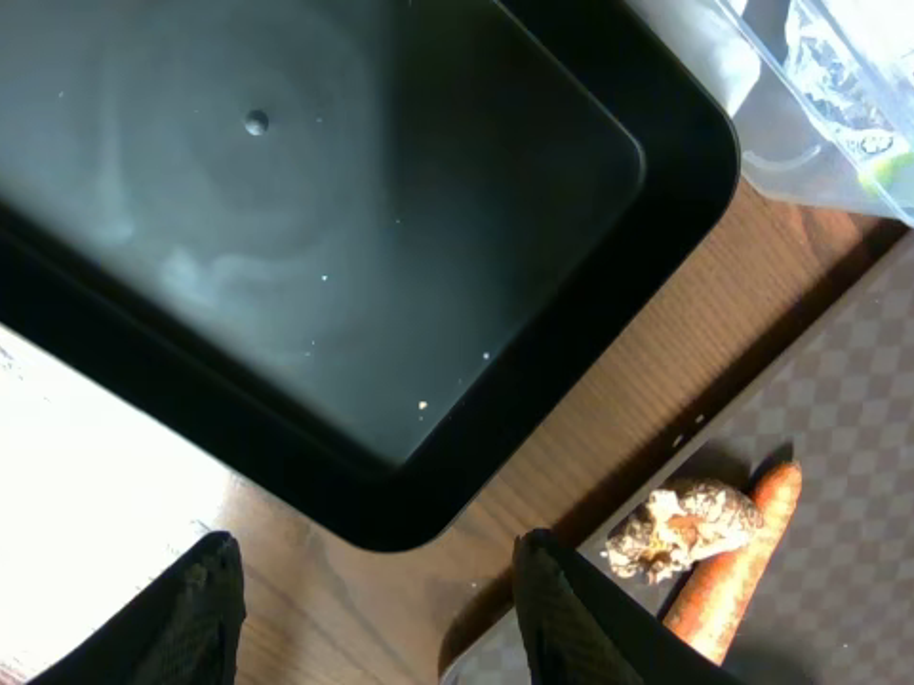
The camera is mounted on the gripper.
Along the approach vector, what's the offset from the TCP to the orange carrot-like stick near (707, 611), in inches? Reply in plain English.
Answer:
Looking down the gripper's axis, the fingertips are behind the orange carrot-like stick near (707, 611) by 4.8 inches.
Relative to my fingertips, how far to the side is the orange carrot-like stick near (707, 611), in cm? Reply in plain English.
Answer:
The left-right offset of the orange carrot-like stick near (707, 611) with respect to the end effector is 14.7 centimeters to the right.
